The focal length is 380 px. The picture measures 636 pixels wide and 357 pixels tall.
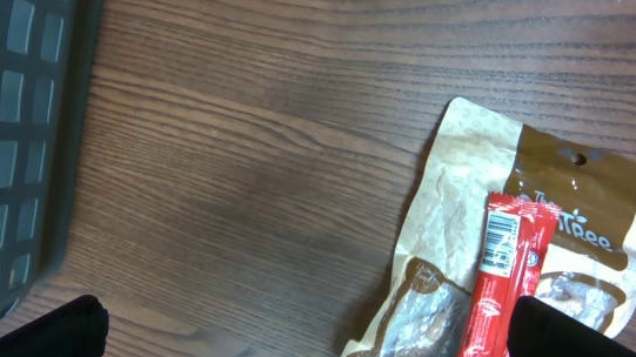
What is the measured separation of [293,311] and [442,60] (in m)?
0.19

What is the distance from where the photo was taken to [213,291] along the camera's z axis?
0.27 m

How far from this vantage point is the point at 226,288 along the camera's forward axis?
0.26 meters

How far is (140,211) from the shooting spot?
0.883 feet

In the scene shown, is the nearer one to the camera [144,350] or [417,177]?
[417,177]

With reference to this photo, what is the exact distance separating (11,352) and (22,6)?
0.19 meters

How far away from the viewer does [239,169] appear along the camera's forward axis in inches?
10.13

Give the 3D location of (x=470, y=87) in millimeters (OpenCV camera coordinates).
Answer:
(92, -55, 235)

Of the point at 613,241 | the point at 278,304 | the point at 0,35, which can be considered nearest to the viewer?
the point at 0,35

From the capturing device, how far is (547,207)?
0.669 ft

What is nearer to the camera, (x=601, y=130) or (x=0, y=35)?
(x=0, y=35)

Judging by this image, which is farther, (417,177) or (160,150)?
(160,150)

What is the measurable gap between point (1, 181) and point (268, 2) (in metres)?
0.19

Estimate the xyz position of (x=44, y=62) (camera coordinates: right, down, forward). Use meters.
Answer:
(-0.154, -0.065, 0.207)

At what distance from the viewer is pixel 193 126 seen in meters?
0.26

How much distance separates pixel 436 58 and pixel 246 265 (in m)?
0.18

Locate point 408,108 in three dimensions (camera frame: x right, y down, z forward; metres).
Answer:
(0.056, -0.043, 0.241)

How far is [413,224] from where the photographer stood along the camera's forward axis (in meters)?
0.23

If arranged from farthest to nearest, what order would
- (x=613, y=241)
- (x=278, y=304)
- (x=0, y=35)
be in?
(x=278, y=304)
(x=613, y=241)
(x=0, y=35)

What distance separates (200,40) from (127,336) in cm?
22.3

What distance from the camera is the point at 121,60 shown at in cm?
26.3

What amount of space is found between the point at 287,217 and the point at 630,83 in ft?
0.71

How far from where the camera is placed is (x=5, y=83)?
0.18m
